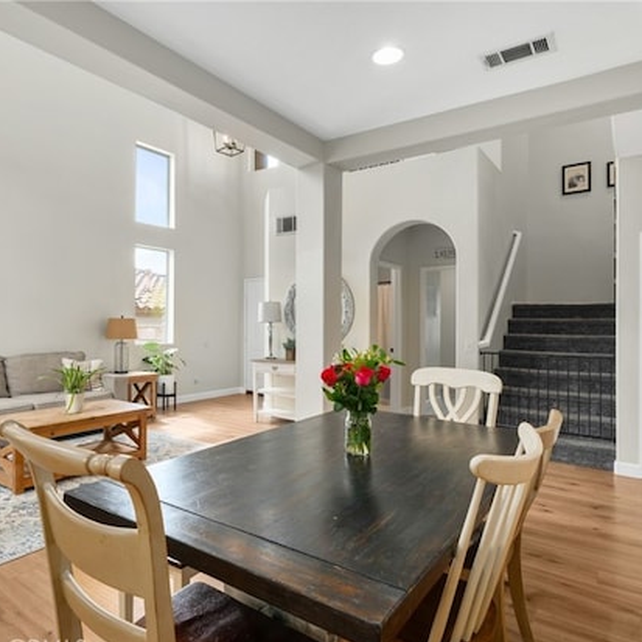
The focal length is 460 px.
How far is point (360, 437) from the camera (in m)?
1.770
